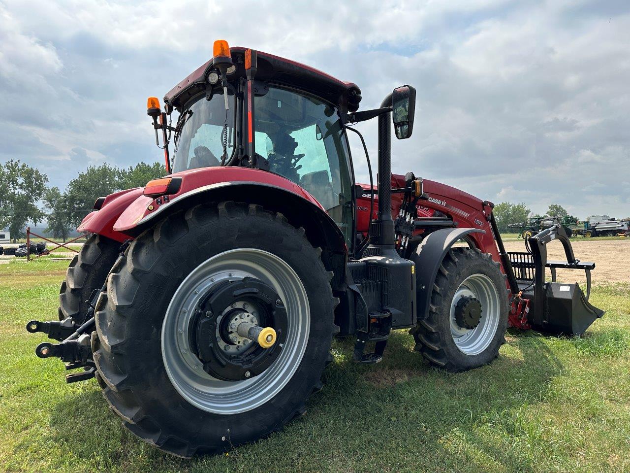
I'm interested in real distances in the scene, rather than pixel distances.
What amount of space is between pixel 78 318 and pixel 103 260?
48 cm

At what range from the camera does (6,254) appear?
23.9m

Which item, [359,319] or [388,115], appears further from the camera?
[388,115]

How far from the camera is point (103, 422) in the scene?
8.36 ft

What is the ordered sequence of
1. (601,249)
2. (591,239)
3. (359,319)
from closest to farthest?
(359,319) → (601,249) → (591,239)

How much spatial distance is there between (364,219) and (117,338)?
253 centimetres

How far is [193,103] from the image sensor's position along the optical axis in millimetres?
3104

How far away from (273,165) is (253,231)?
2.55 ft

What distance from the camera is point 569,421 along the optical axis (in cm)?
261

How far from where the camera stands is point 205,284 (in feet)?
7.41

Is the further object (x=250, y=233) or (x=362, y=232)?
(x=362, y=232)

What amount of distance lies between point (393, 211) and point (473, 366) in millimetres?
1668

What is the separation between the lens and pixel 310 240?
9.16ft

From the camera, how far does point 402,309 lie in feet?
10.2

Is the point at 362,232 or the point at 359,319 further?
the point at 362,232

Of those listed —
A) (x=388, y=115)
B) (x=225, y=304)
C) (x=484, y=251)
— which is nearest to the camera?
(x=225, y=304)

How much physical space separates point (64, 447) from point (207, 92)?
8.17ft

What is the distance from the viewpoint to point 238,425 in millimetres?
2227

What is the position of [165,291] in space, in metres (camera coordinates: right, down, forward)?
(-0.78, 0.28, 2.01)

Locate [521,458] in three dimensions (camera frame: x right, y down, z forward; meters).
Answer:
(1.17, 1.25, 2.19)

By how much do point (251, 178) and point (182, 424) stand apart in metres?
1.39

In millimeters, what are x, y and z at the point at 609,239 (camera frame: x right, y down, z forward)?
(26562, 245, 35031)

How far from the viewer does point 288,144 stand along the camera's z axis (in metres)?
2.99
